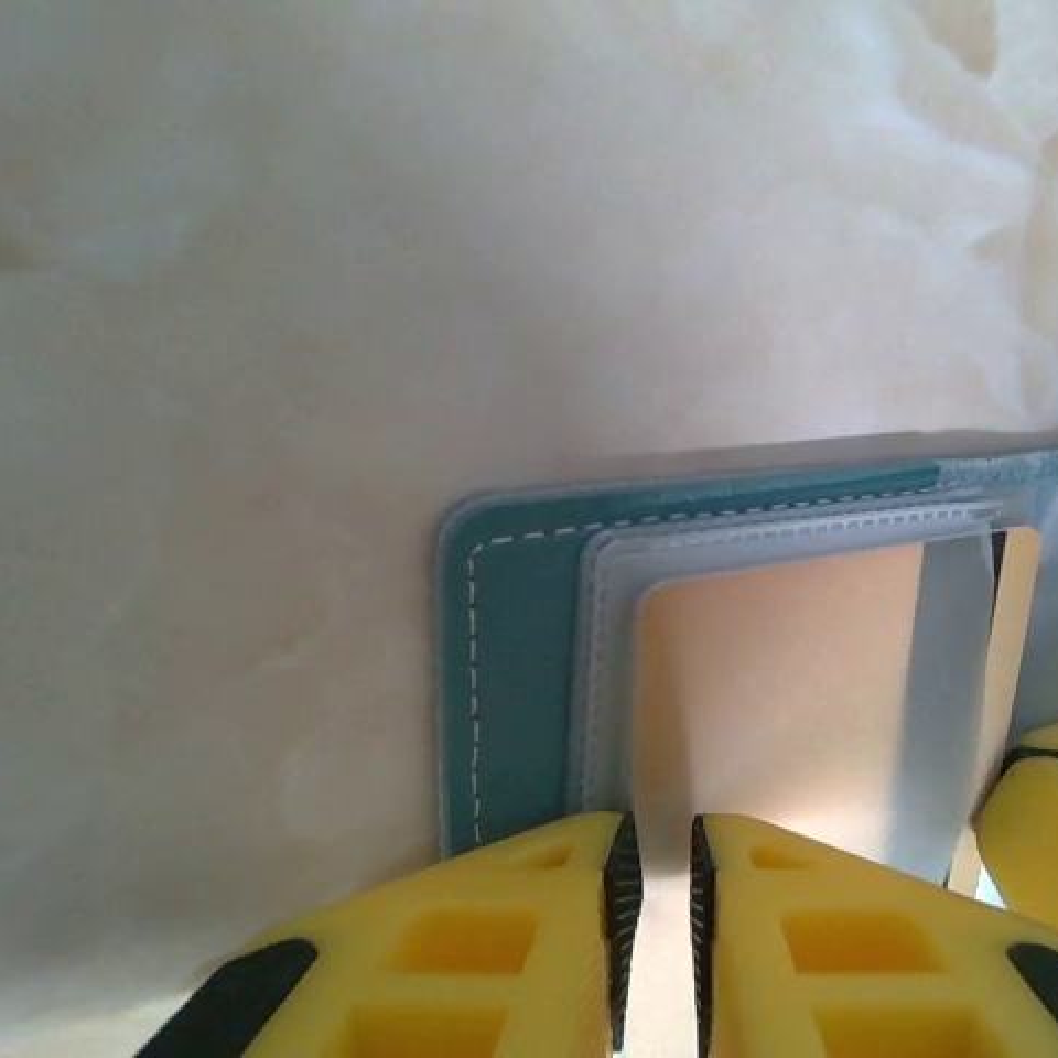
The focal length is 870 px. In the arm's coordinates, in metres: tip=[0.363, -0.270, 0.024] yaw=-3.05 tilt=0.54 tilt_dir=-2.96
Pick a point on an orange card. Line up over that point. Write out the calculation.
Orange card: at (779, 706)
Where the gripper would land: (650, 839)
Error right in the picture ~ 0.016 m
Error up in the picture ~ 0.013 m
Picture right, in the arm's axes = (cos(yaw), sin(yaw)) = (cos(-3.05), sin(-3.05)) = (-0.996, -0.091)
Picture up, in the arm's axes = (-sin(yaw), cos(yaw)) = (0.091, -0.996)
Move = error right * picture right + error up * picture up = 0.016 * (-0.996, -0.091) + 0.013 * (0.091, -0.996) = (-0.015, -0.014) m
Target = tip + move = (0.363, -0.270) + (-0.015, -0.014) = (0.348, -0.284) m
Length of the move = sqrt((-0.015)**2 + (-0.014)**2) = 0.021 m
Lined up to begin with (within 0.02 m)? 0.021 >= 0.02, so no
